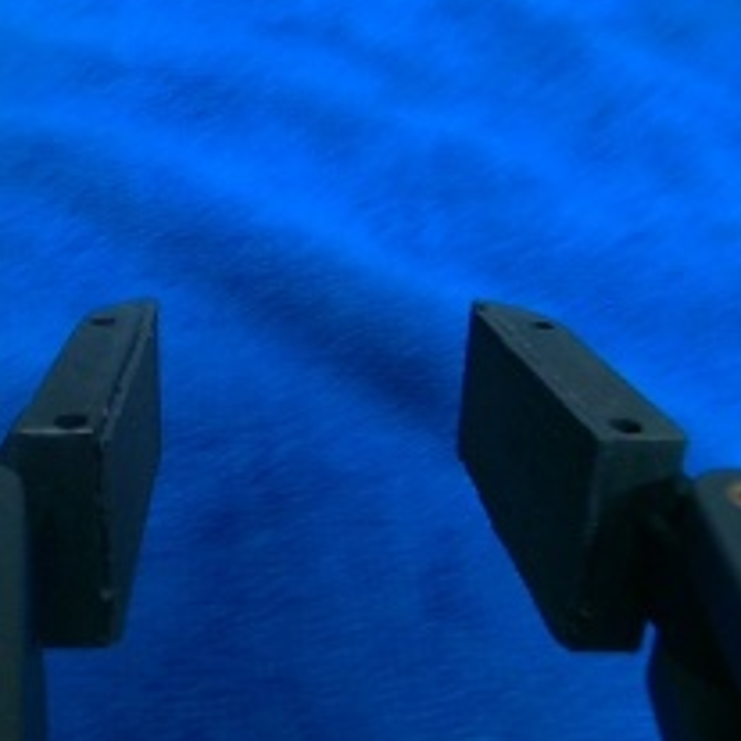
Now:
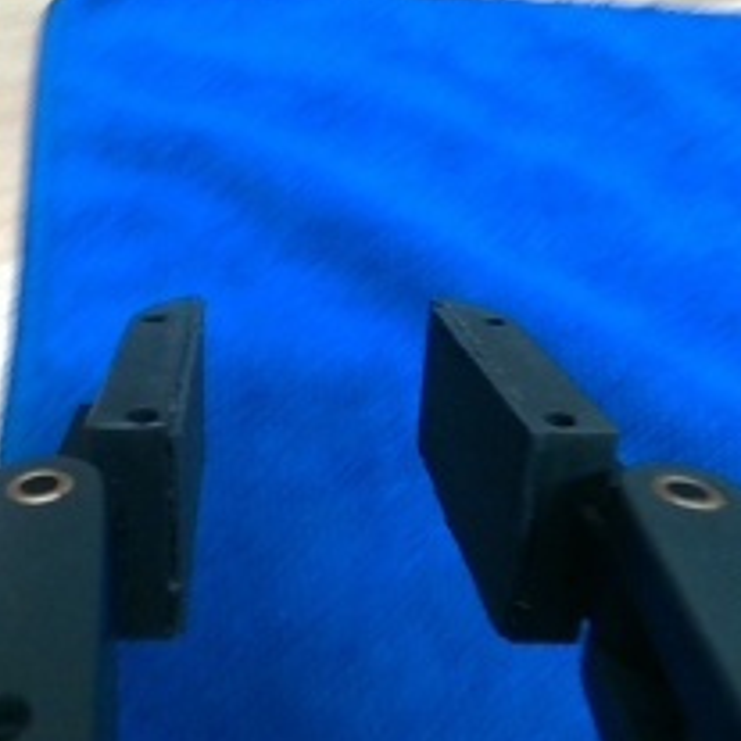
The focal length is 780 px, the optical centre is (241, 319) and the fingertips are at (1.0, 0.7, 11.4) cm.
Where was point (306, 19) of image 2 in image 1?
out of view
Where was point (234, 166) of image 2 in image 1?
[96, 172]
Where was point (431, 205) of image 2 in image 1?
[307, 203]
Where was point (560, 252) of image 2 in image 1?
[453, 246]
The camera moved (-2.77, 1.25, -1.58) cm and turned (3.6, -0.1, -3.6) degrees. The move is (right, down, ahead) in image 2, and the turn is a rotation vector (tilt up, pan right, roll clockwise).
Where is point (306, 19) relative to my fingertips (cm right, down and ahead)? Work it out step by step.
Same point in image 1: out of view, so can't triangulate
Depth by eye ≈ 20.8 cm
Right of the camera = (x - centre x) × depth / focal length = (306 - 241) × 20.8 / 780 = 1.7 cm
Down from the camera = (y - centre y) × depth / focal length = (19 - 319) × 20.8 / 780 = -8.0 cm
From the fingertips = (right, down, depth) - fingertips = (1.7, -8.0, 20.8) - (1.0, 0.7, 11.4) = (0.7, -8.7, 9.4) cm
Would closing now pinch that exact spot? no
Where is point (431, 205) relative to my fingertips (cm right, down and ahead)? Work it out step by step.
Same point in image 1: (307, 203)
Lens distortion: small
With the camera's turn undone = (307, 203) rotated by (-3.6, 0.1, 3.6) degrees = (313, 257)
Disparity in x = 313 - 431 = -118 px
Pixels from centre = 313 - 241 = 72 px
Depth = (focal length × move right - pixels from centre × move ahead) / disparity = (780 × (-2.77) - 72 × (-1.58)) / (-118) = (-2160.6 - (-113.76)) / (-118) = -2046.84 / (-118) = 17.3 cm
Right of the camera = (x - centre x) × depth / focal length = (431 - 241) × 17.3 / 780 = 4.2 cm
Down from the camera = (y - centre y) × depth / focal length = (205 - 319) × 17.3 / 780 = -2.5 cm
From the fingertips = (right, down, depth) - fingertips = (4.2, -2.5, 17.3) - (1.0, 0.7, 11.4) = (3.2, -3.2, 5.9) cm
Would closing now pinch that exact spot? no
